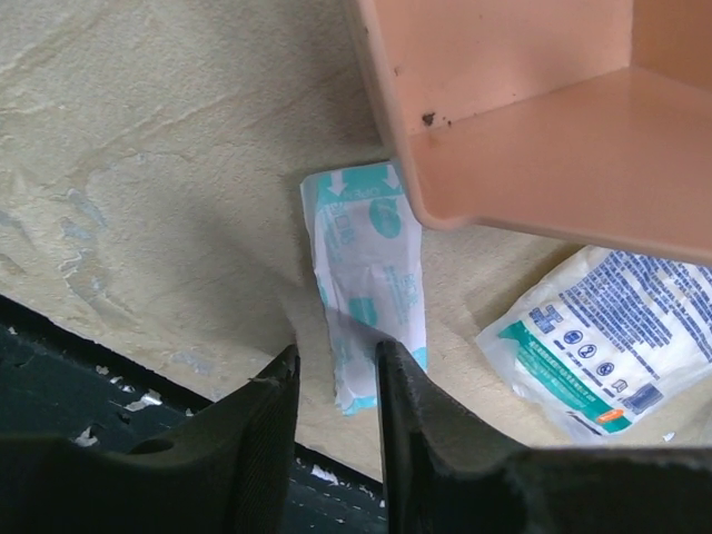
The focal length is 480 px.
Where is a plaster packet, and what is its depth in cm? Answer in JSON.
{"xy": [363, 227], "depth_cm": 12.7}
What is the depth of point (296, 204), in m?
0.122
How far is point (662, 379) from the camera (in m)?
0.161
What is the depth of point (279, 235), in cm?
12.6
